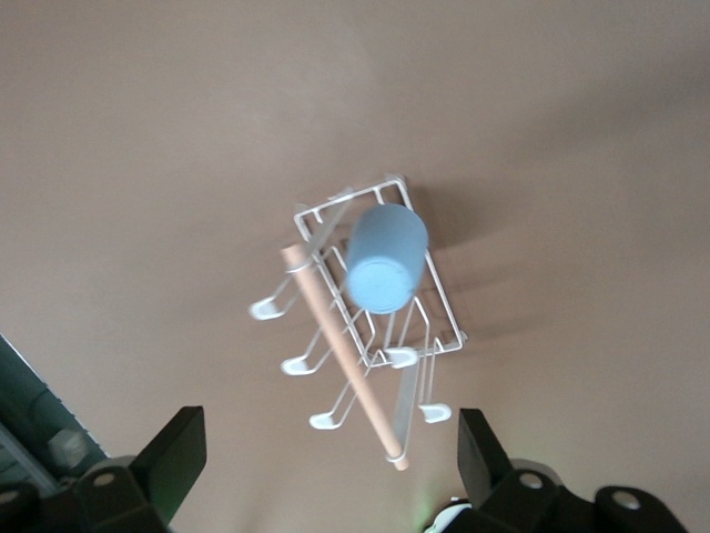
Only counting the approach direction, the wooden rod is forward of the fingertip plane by 20 centimetres.
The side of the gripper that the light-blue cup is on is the right.
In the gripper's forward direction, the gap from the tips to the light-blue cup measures 18 centimetres.
